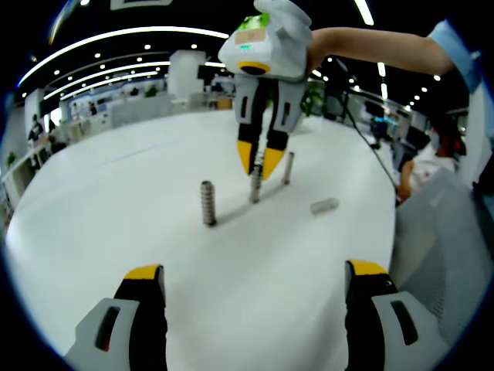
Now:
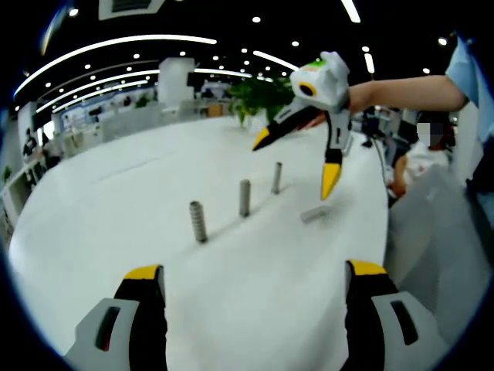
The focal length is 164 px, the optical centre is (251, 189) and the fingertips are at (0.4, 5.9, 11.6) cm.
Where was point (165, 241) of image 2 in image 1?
[171, 224]
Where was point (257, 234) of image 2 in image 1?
[266, 222]
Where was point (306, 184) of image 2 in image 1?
[316, 176]
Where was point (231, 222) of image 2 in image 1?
[240, 208]
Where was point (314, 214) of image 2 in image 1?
[323, 207]
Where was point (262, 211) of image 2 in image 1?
[272, 199]
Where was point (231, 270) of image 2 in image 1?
[239, 255]
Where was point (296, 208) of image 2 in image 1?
[305, 199]
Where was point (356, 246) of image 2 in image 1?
[363, 241]
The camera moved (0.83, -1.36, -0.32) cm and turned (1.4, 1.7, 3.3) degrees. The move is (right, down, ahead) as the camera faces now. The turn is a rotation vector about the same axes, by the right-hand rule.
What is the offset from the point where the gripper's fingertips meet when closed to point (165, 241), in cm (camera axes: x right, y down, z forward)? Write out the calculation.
Match in image 1: (171, 224)
Lens distortion: too large to triangulate
Depth by eye: about 18.6 cm
Right of the camera: about -11.3 cm
Down from the camera: about 6.8 cm
From the fingertips = (right, down, depth) - fingertips = (-11.3, 6.8, 18.6) - (0.4, 5.9, 11.6) = (-11.7, 0.9, 7.0) cm
Would the fingertips close on that exact spot? no
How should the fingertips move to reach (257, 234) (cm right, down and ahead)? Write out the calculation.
Match in image 1: (266, 222)
Lens distortion: small
With the camera's turn undone = (266, 222) rotated by (-1.4, -1.7, -3.3) degrees = (263, 225)
Parallax in y = 225 - 234 = -9 px, too small to triangulate
Depth by eye: about 21.2 cm
Right of the camera: about 0.7 cm
Down from the camera: about 6.0 cm
From the fingertips = (right, down, depth) - fingertips = (0.7, 6.0, 21.2) - (0.4, 5.9, 11.6) = (0.3, 0.1, 9.6) cm
Would the fingertips close on that exact spot? no
